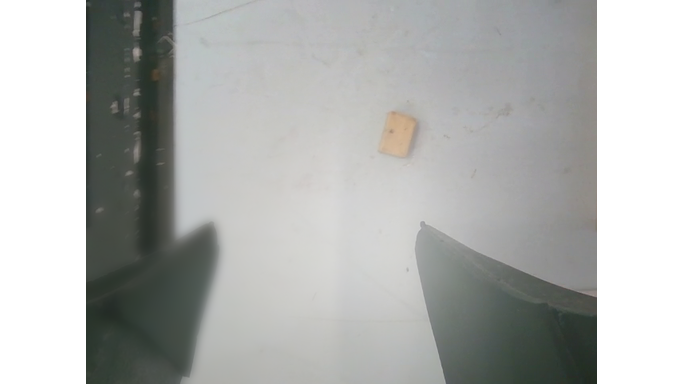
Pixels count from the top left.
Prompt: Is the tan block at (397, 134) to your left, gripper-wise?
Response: No.

